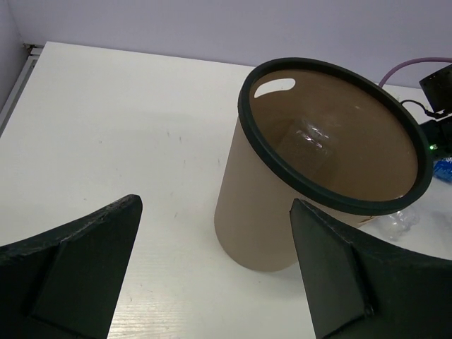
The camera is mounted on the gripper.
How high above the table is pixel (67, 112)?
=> About 0.0 cm
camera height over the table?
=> About 40.6 cm
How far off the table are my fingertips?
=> About 27.5 cm
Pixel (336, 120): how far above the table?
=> About 19.0 cm
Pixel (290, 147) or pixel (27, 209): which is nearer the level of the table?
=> Pixel (27, 209)
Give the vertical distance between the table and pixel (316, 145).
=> About 15.0 cm
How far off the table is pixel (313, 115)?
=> About 18.0 cm
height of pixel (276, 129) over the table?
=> About 15.1 cm
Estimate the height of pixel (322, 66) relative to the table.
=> About 24.3 cm
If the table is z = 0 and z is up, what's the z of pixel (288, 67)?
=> About 23.8 cm
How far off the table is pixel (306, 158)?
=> About 13.0 cm
